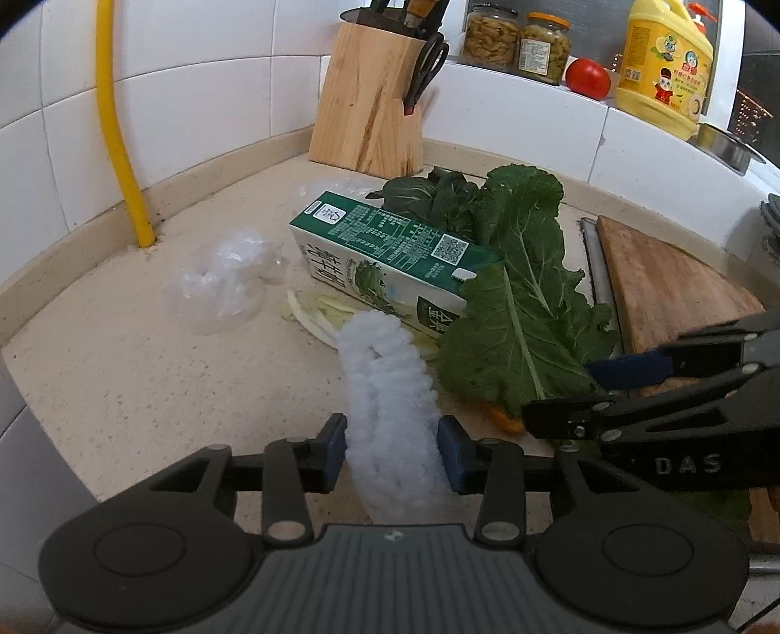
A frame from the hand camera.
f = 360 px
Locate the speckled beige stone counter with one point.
(122, 381)
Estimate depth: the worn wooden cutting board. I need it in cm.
27.5 cm
